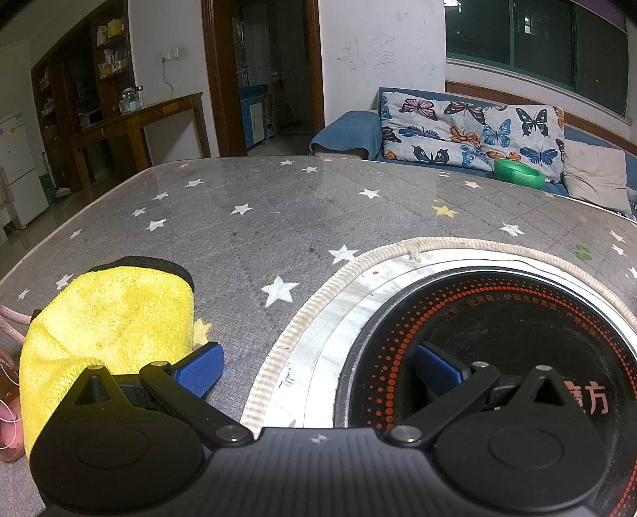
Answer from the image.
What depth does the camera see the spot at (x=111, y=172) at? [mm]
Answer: 2750 mm
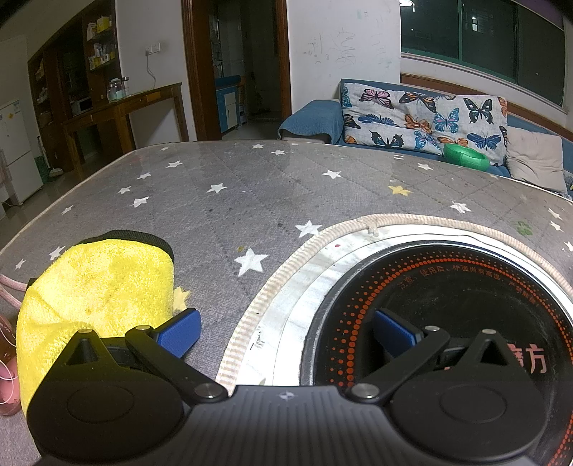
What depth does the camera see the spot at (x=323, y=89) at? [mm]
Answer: 1599 mm
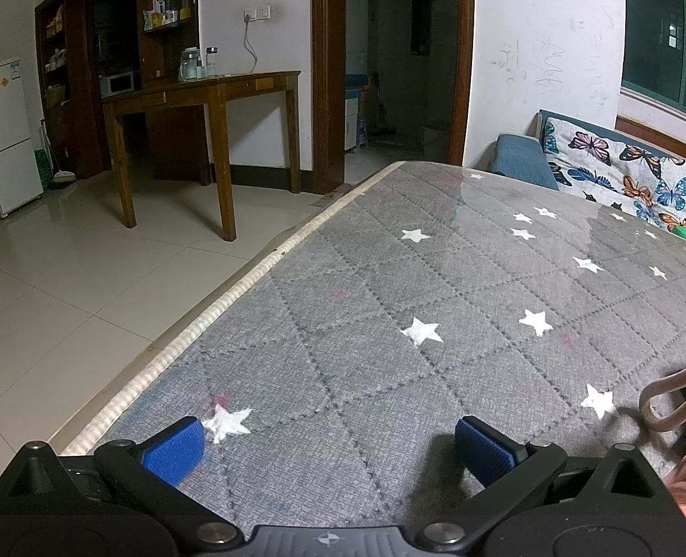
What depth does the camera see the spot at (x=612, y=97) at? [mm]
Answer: 1437 mm
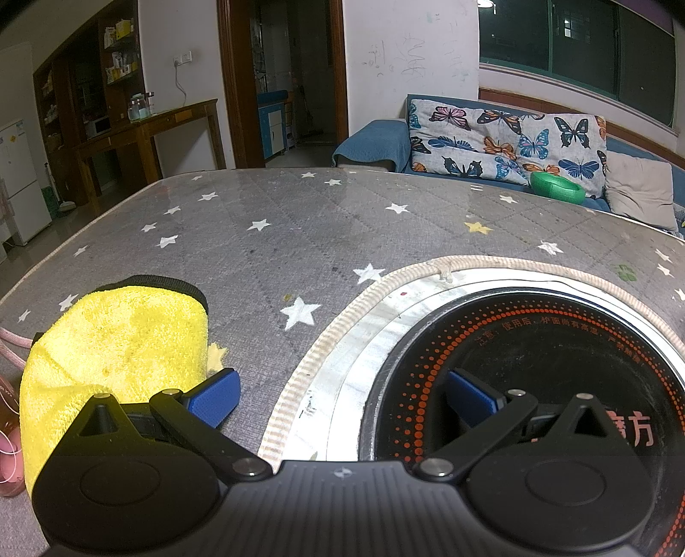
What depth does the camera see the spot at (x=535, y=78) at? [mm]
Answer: 1475 mm
